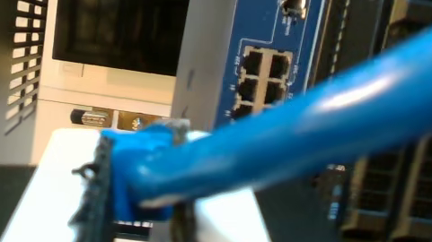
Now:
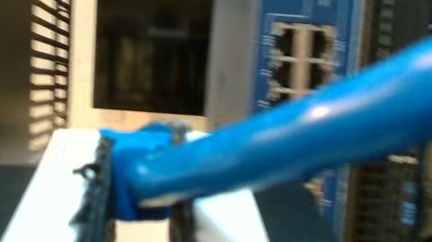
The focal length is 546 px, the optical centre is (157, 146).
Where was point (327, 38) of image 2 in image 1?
[288, 63]
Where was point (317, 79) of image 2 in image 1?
[275, 96]
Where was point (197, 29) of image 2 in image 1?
out of view
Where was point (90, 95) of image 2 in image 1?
[52, 45]
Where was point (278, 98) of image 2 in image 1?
[242, 109]
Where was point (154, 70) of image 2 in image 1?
[117, 22]
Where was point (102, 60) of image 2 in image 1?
[65, 7]
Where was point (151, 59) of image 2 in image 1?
[114, 11]
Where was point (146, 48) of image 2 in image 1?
out of view
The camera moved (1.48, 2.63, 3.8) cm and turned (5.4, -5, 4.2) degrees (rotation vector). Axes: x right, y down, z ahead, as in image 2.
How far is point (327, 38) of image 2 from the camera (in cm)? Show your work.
Match in image 1: (288, 63)
Lens distortion: small
With the camera's turn undone = (288, 63) rotated by (-5.4, 5, -4.2) degrees = (333, 102)
Parallax in y = 102 - 38 = 64 px
Pixels from centre = 102 - 146 = -44 px
Depth = (focal length * move down - pixels from centre * move ahead) / parallax = (546 * 2.63 - (-44) * 3.8) / 64 = (1435.98 - (-167.2)) / 64 = 1603.18 / 64 = 25.0 cm
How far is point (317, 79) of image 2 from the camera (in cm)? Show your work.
Match in image 1: (275, 96)
Lens distortion: small
With the camera's turn undone = (275, 96) rotated by (-5.4, 5, -4.2) degrees = (323, 137)
Parallax in y = 137 - 79 = 58 px
Pixels from centre = 137 - 146 = -9 px
Depth = (focal length * move down - pixels from centre * move ahead) / parallax = (546 * 2.63 - (-9) * 3.8) / 58 = (1435.98 - (-34.2)) / 58 = 1470.18 / 58 = 25.3 cm
